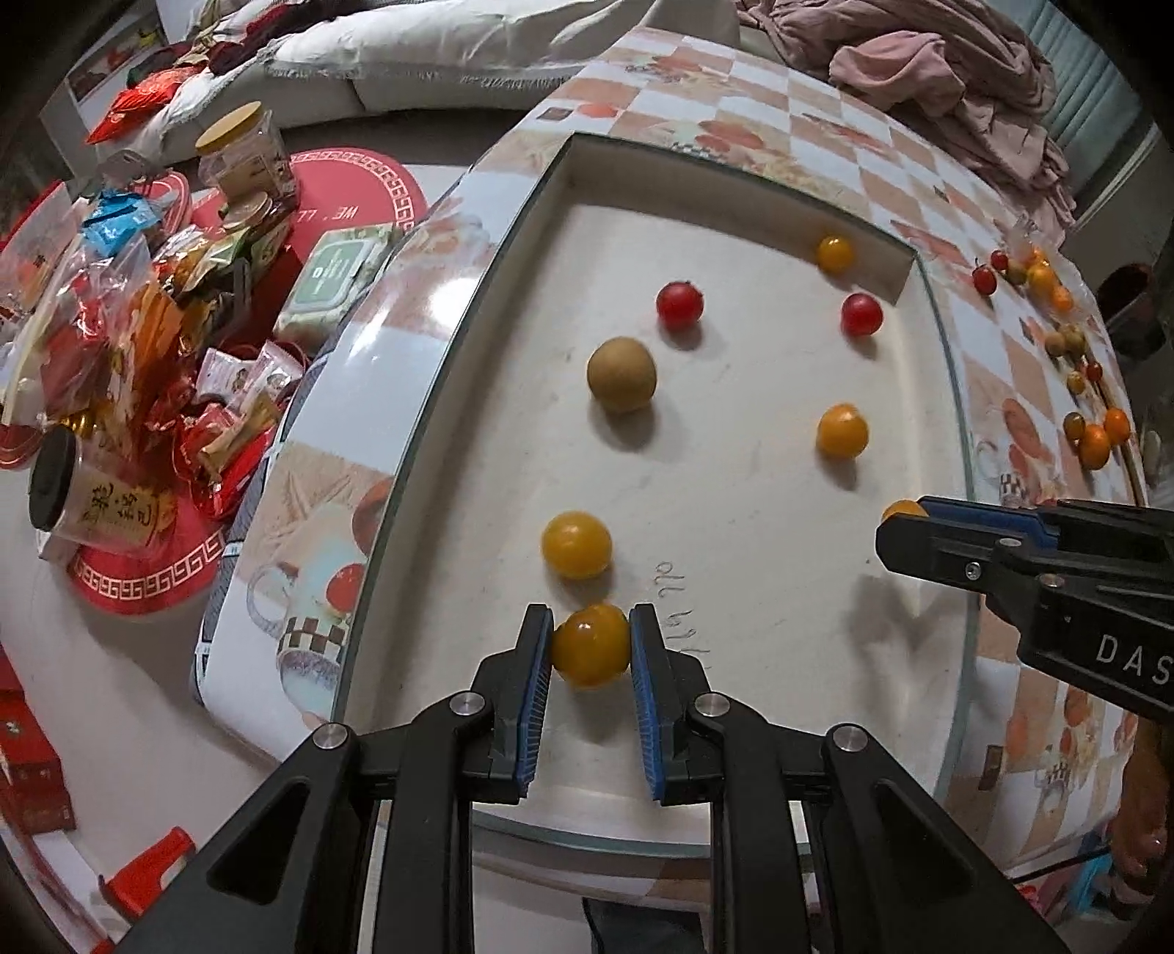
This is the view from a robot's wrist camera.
In the real scene, the small yellow tomato at 835,254 and the brown round fruit at 621,375 are separated by 6.4 in, point to point.
The physical width of the brown round fruit at 621,375 comes out to 1.0 in.
Of the yellow cherry tomato at 577,545 and the orange round fruit at 842,431, the lower depth value goes to the yellow cherry tomato.
The small yellow tomato at 835,254 sits 7.7 in from the camera.
The z-distance from the camera to the brown round fruit at 621,375 is 5.8 in.
Looking at the small round amber-yellow tomato at 591,644 and the shallow white rectangular tray, what sits nearer the lens is the small round amber-yellow tomato.
The yellow cherry tomato at 577,545 is roughly 0.9 in across.
